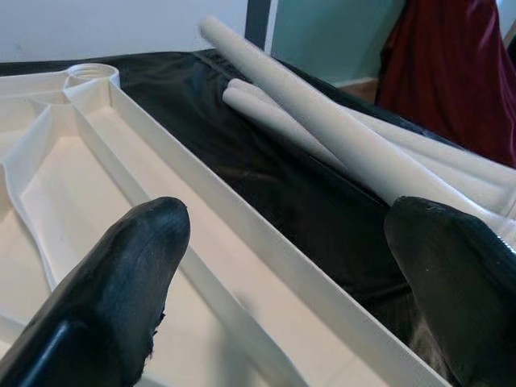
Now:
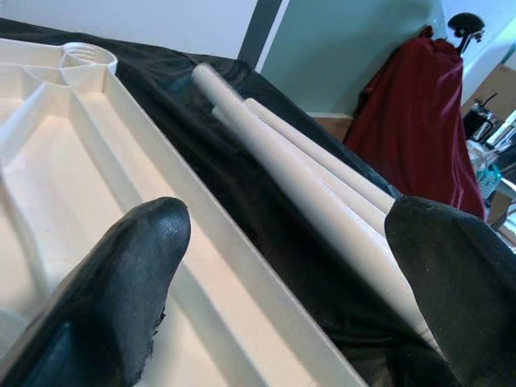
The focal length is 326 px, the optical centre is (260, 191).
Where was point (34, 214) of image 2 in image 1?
[52, 228]
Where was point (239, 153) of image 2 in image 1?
[254, 134]
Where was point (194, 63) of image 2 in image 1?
[201, 59]
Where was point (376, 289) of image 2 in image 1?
hidden
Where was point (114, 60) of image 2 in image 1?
[116, 71]
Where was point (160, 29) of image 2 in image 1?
[160, 36]
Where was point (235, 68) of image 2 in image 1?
hidden
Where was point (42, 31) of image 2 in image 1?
[51, 65]
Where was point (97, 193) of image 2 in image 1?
[111, 198]
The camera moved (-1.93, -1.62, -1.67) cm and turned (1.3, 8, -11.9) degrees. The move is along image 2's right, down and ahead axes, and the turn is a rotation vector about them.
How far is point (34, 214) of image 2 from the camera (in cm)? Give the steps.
In image 1: (52, 228)
Lens distortion: small
Without the rotation = (52, 228) rotated by (-1.3, -8, 11.9) degrees = (-23, 186)
Disparity in x = -23 − 34 = -57 px
Pixels from centre = -23 − 260 = -283 px
Depth = (focal length × move right − pixels from centre × move ahead) ÷ disparity = (326 × (-1.93) − (-283) × (-1.67)) ÷ (-57) = (-629.18 − 472.61) ÷ (-57) = -1101.79 ÷ (-57) = 19.3 cm
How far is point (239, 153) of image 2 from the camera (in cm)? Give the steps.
In image 1: (254, 134)
Lens distortion: small
Without the rotation = (254, 134) rotated by (-1.3, -8, 11.9) degrees = (220, 136)
Disparity in x = 220 − 239 = -19 px
Pixels from centre = 220 − 260 = -40 px
Depth = (focal length × move right − pixels from centre × move ahead) ÷ disparity = (326 × (-1.93) − (-40) × (-1.67)) ÷ (-19) = (-629.18 − 66.8) ÷ (-19) = -695.98 ÷ (-19) = 36.6 cm
